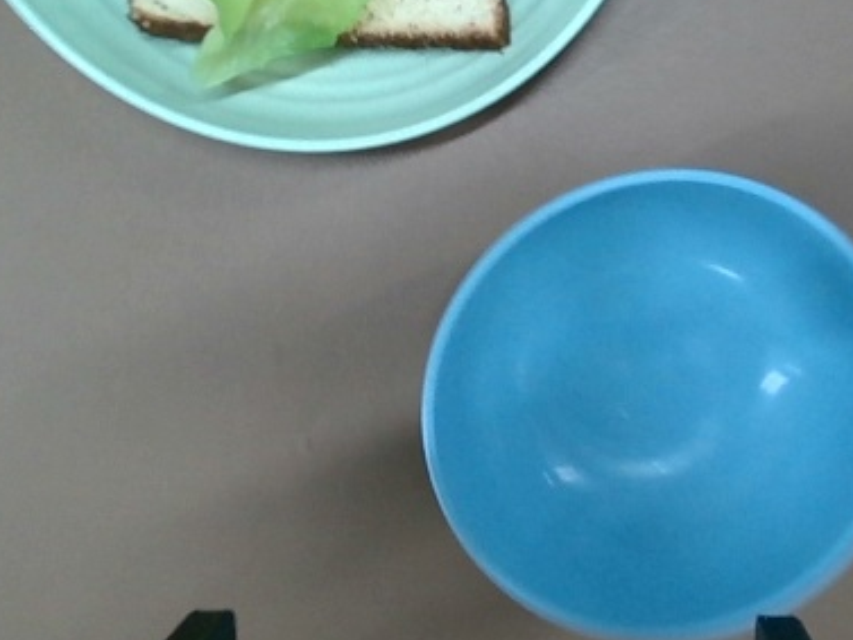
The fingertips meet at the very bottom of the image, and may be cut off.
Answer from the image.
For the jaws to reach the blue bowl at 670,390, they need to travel 48 millimeters right, 24 millimeters up and 122 millimeters forward.
